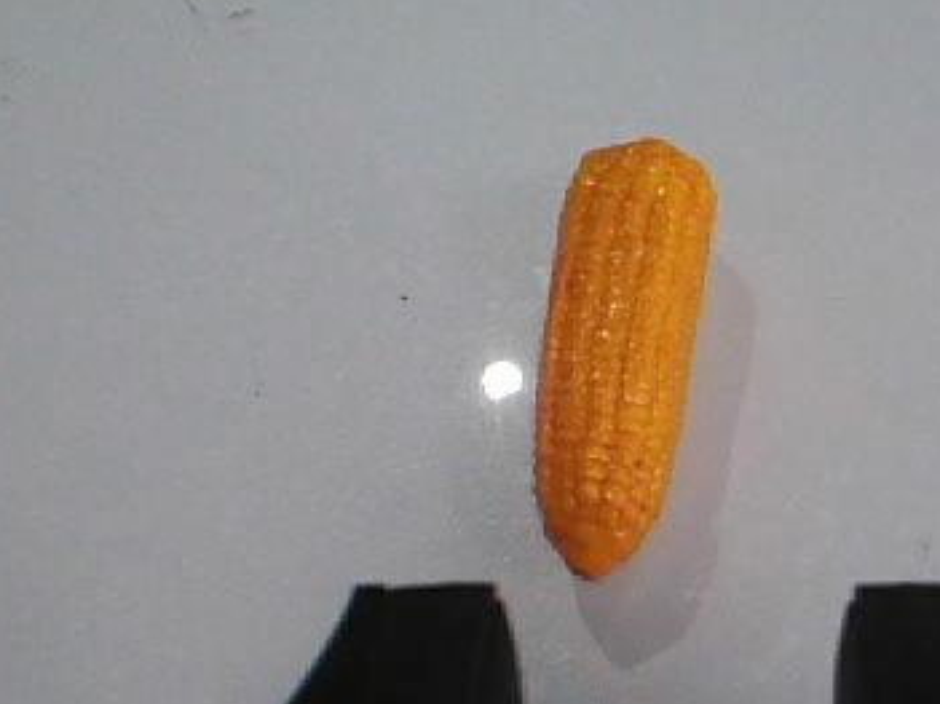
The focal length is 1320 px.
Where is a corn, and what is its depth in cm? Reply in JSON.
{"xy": [638, 207], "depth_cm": 38.6}
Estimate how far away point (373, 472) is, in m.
0.397
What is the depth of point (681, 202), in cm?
38.9
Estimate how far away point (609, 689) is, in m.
0.354
